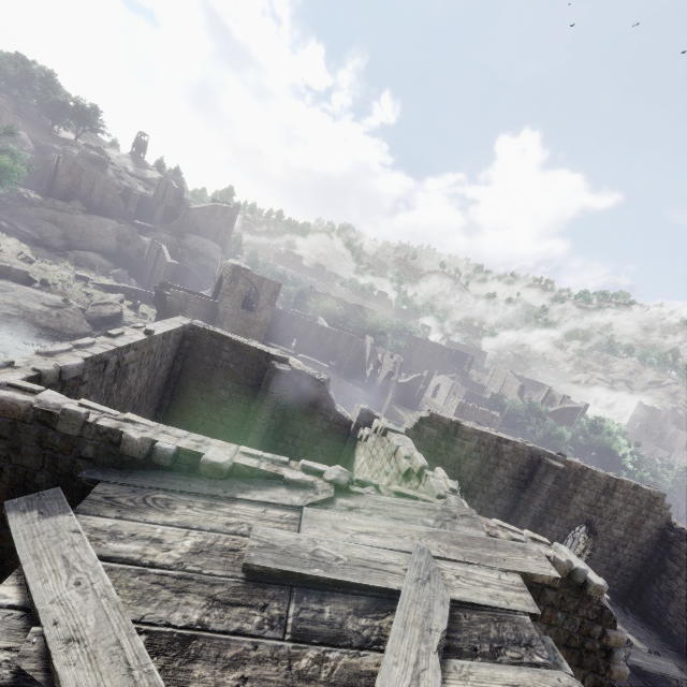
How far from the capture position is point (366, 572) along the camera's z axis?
504 cm

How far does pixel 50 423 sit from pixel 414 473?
8.37 metres

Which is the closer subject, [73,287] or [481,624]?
[481,624]

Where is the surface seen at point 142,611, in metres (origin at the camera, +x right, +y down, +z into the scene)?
(-2.44, 3.24, 4.16)

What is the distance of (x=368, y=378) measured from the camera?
57375 millimetres

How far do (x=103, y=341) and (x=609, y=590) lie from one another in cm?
2857

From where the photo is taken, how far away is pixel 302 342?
179 feet

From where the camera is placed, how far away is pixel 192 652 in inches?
152

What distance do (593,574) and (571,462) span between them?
1221 cm

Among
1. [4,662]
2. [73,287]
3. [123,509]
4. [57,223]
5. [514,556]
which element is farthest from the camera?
[57,223]

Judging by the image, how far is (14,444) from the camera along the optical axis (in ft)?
19.5

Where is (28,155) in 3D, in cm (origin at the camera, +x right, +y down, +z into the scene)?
(-3953, -2363, 4309)

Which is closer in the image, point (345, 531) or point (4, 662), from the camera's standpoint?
point (4, 662)

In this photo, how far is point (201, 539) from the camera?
521 centimetres

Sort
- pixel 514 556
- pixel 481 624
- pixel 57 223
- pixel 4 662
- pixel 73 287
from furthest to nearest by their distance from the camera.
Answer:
pixel 57 223 > pixel 73 287 > pixel 514 556 > pixel 481 624 > pixel 4 662

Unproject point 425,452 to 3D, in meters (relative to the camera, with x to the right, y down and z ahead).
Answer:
(4.16, 5.53, 17.42)

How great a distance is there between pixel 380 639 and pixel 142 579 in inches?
125

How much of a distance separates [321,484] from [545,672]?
4.06 meters

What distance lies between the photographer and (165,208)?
2813 inches

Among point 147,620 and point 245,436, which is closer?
point 147,620

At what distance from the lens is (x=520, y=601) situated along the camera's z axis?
17.1ft

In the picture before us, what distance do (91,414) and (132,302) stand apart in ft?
143

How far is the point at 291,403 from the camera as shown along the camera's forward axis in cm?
1634
